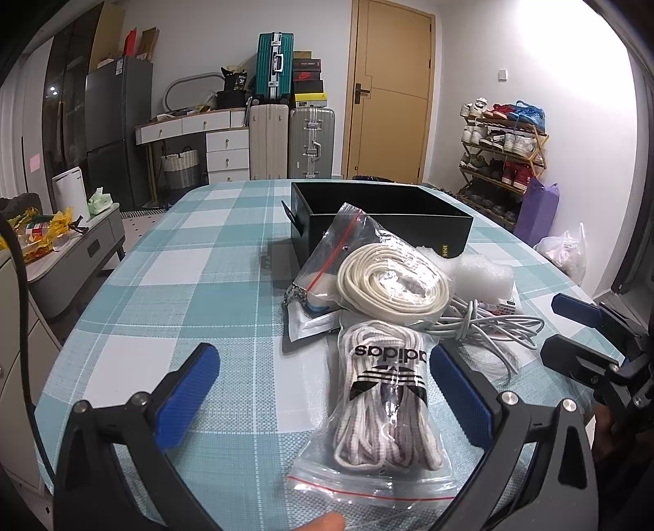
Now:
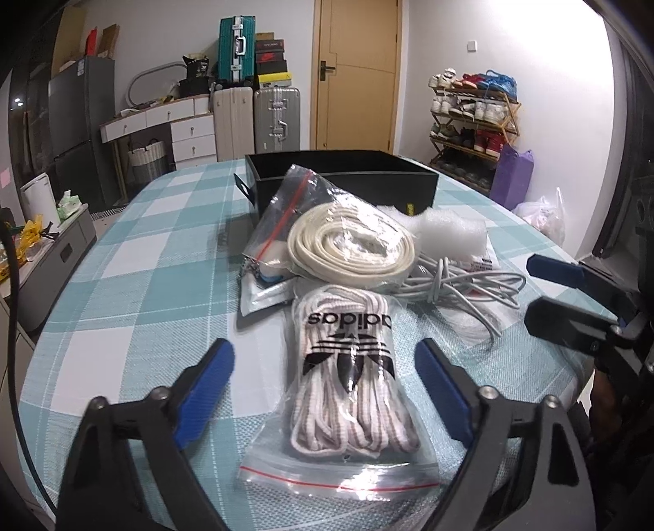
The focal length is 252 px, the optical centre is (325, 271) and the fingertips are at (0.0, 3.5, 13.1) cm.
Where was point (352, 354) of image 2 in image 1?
[395, 384]
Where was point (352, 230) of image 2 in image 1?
[396, 271]
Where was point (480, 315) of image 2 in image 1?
[501, 354]
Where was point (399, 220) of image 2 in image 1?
[437, 263]
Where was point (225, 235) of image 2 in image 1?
[268, 258]
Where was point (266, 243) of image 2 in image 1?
[316, 275]
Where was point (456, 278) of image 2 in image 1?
[483, 320]
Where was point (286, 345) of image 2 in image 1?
[329, 371]
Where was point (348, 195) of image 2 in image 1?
[393, 237]
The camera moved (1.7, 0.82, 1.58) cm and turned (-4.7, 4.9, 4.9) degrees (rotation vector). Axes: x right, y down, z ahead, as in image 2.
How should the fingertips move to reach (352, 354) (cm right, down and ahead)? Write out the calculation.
Match in image 1: (395, 384)
Lens distortion: too large to triangulate
Depth by eye ≈ 10.6 cm
Right of the camera = (x - centre x) × depth / focal length = (352 - 325) × 10.6 / 252 = 1.1 cm
Down from the camera = (y - centre y) × depth / focal length = (354 - 271) × 10.6 / 252 = 3.5 cm
From the fingertips = (right, down, depth) - fingertips = (1.1, 3.5, 10.6) - (0.0, 3.5, 13.1) = (1.1, 0.0, -2.5) cm
Between the fingers? yes
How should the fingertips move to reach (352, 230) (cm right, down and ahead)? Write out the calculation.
Match in image 1: (396, 271)
Lens distortion: too large to triangulate
Depth by eye ≈ 15.9 cm
Right of the camera = (x - centre x) × depth / focal length = (352 - 325) × 15.9 / 252 = 1.7 cm
Down from the camera = (y - centre y) × depth / focal length = (230 - 271) × 15.9 / 252 = -2.6 cm
From the fingertips = (right, down, depth) - fingertips = (1.7, -2.6, 15.9) - (0.0, 3.5, 13.1) = (1.7, -6.1, 2.8) cm
Between the fingers? no
